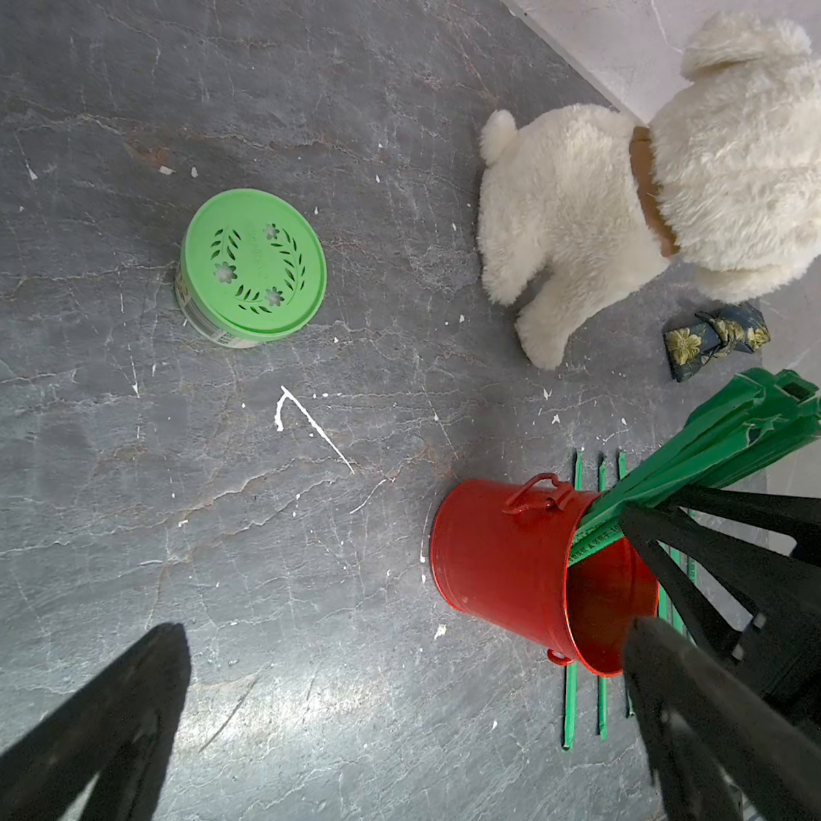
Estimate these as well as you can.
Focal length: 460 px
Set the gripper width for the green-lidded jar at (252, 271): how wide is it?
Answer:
about 6.8 cm
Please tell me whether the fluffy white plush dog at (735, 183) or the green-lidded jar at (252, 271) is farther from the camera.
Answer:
the fluffy white plush dog
